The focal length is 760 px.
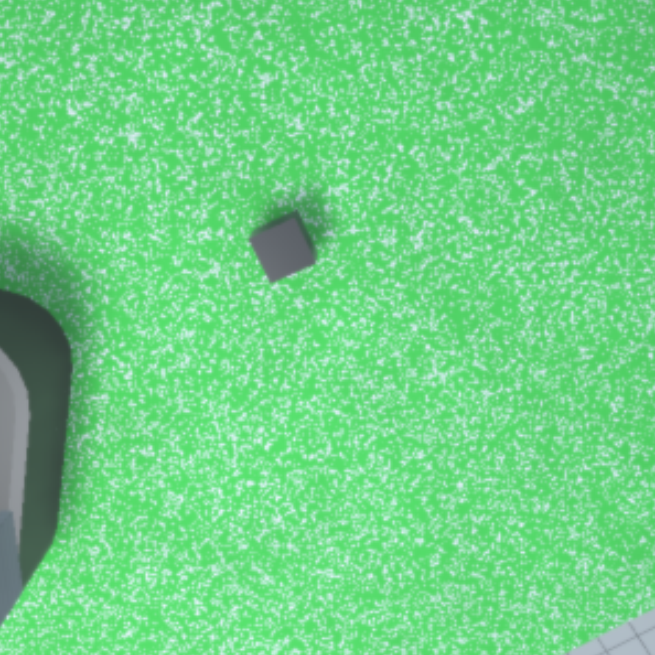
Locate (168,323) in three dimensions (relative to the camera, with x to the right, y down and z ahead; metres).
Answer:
(-0.089, -0.003, 0.424)

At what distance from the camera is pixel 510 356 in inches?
16.85

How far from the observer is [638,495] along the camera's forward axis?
0.454 meters

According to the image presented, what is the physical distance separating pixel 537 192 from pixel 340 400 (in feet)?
0.517

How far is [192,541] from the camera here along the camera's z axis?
1.532 feet

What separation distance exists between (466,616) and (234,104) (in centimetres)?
33.8

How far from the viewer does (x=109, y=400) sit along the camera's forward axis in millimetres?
439

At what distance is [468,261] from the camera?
412 mm

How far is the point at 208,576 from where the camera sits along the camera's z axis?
47.5 cm

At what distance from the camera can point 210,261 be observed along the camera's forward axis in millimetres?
413

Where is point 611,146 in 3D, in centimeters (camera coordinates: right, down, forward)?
(14.8, -9.4, 39.2)

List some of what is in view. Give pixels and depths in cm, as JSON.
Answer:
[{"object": "block", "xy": [283, 245], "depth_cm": 38.4}]

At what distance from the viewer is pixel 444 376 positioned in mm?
432
